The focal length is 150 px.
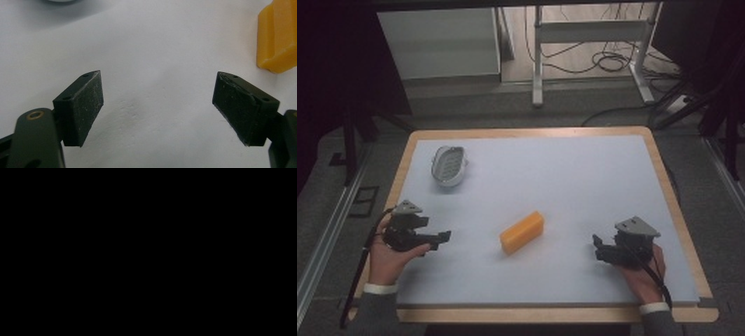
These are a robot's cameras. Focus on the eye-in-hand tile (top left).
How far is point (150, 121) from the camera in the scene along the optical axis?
0.137 m

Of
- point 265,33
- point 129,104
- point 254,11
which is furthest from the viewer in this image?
point 254,11

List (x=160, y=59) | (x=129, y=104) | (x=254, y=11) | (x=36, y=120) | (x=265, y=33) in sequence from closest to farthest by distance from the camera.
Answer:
1. (x=36, y=120)
2. (x=129, y=104)
3. (x=160, y=59)
4. (x=265, y=33)
5. (x=254, y=11)

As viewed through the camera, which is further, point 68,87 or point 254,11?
point 254,11

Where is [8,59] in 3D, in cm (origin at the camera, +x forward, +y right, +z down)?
(14.5, -13.4, -2.4)

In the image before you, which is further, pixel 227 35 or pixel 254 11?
pixel 254 11

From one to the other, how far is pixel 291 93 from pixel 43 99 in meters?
0.267

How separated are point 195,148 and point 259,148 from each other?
64 millimetres

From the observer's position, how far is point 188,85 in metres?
0.159

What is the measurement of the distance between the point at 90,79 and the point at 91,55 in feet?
0.251

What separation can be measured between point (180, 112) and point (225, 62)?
8.9cm

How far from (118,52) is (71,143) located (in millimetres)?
110

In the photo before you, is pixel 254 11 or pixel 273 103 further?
pixel 254 11

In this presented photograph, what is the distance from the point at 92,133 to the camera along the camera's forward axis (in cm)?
12.7

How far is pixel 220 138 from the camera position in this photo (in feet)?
0.459

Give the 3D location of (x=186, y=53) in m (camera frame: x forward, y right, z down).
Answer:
(0.177, 0.045, -0.035)

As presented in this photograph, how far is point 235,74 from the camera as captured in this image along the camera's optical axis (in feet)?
0.577

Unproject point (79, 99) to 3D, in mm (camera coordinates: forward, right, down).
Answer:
(76, -34, 8)

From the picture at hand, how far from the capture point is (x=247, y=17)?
0.222 m

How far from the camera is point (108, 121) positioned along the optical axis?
0.132m

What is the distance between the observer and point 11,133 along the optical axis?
0.123 m

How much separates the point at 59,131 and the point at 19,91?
0.103 meters

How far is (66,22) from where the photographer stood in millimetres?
171
